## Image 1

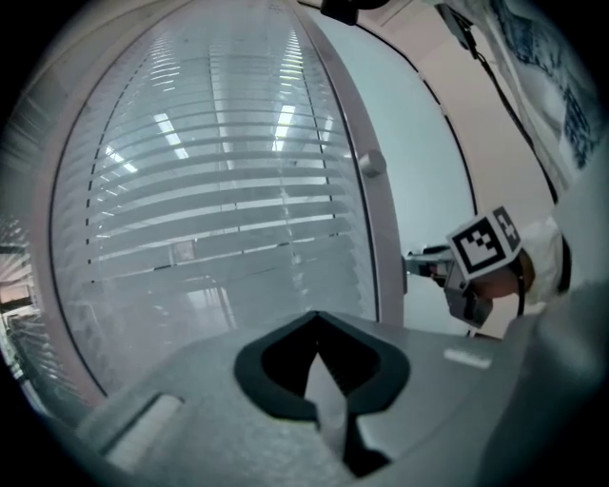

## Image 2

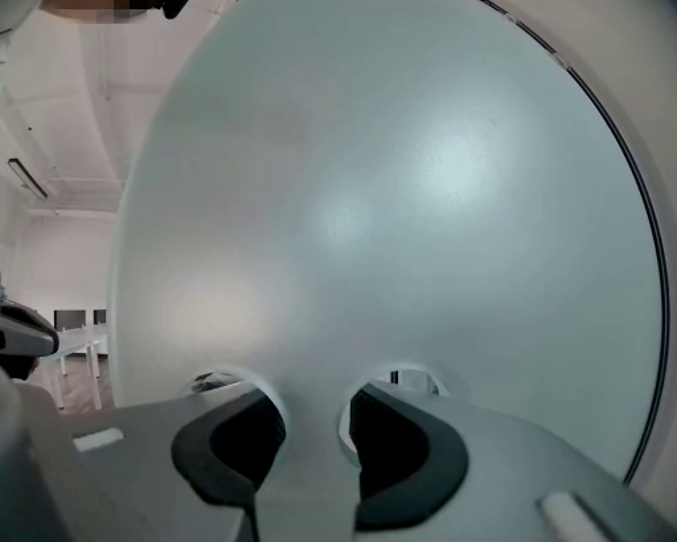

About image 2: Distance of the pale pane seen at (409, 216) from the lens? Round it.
12 cm
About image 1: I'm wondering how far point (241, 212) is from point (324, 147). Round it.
12 cm
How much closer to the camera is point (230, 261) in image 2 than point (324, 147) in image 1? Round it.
4 cm
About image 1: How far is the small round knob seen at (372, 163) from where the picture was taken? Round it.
15 cm
